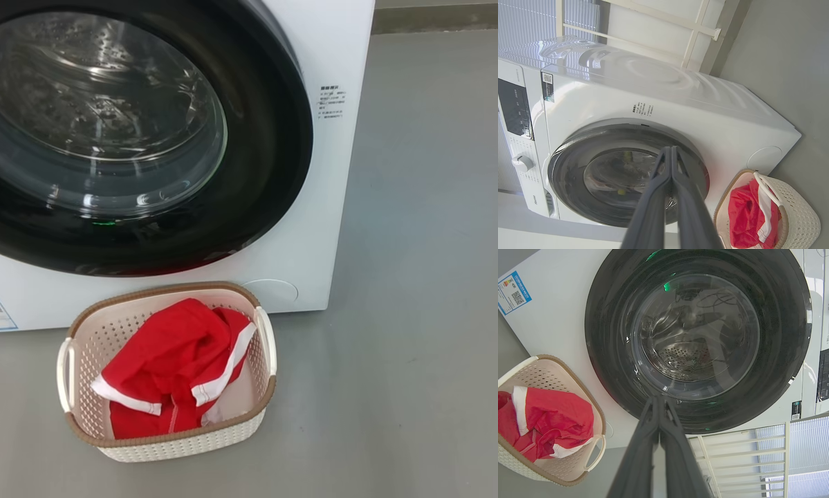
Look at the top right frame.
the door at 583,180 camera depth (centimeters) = 50
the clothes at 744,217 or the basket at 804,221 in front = basket
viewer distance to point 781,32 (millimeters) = 624
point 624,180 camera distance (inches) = 22
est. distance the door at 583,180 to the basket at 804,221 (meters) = 0.56
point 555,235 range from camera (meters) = 1.49
